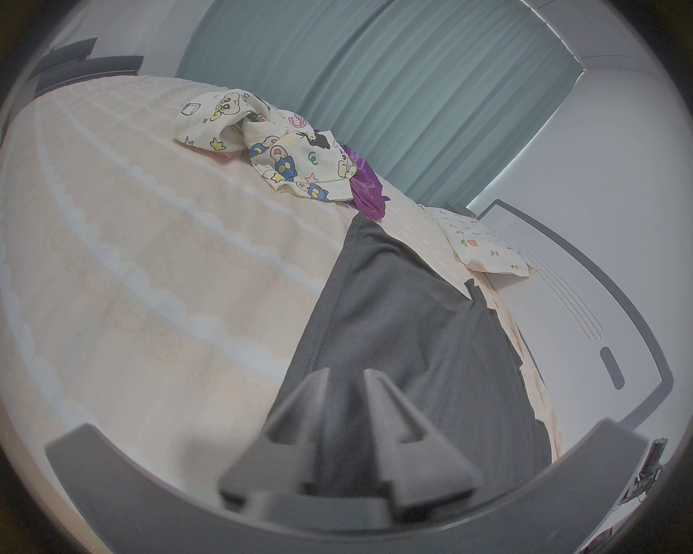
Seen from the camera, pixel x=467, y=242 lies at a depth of 72.1 centimeters.
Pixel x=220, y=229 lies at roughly 13.4 centimeters from the camera.
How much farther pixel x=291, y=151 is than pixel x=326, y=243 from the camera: 3.3 centimeters.
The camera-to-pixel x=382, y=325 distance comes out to 15.9 centimeters.
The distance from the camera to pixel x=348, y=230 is 24.3 centimeters.
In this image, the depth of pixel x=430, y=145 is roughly 120.9 centimeters.
